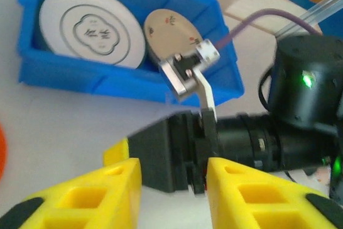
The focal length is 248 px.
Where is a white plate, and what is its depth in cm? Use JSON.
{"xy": [91, 29], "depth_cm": 40.4}
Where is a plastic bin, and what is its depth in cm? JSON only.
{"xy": [95, 82], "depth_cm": 34.3}
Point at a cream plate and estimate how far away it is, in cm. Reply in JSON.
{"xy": [170, 35], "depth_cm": 51.8}
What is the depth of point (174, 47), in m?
0.51
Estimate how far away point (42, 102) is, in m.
0.34
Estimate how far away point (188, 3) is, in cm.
54.2
